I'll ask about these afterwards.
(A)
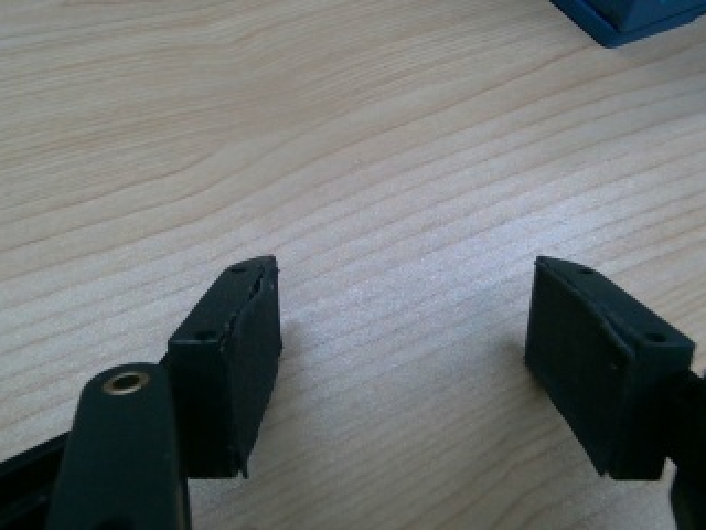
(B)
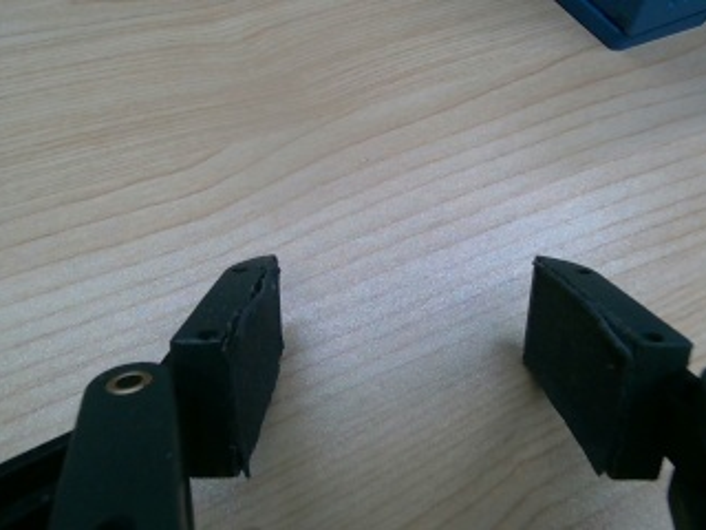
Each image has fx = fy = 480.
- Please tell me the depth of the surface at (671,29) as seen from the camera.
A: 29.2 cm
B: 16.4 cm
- B
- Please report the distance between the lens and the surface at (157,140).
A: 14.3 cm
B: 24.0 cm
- A
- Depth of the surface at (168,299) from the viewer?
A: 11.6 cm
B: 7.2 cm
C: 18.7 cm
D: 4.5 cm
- A
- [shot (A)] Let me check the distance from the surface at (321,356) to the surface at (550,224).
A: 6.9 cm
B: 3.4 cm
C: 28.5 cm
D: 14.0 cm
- A
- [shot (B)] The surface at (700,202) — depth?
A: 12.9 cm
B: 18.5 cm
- A
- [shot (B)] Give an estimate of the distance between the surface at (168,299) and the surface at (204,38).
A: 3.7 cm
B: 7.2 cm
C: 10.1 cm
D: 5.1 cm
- C
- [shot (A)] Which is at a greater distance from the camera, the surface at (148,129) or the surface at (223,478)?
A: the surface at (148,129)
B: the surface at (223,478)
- A
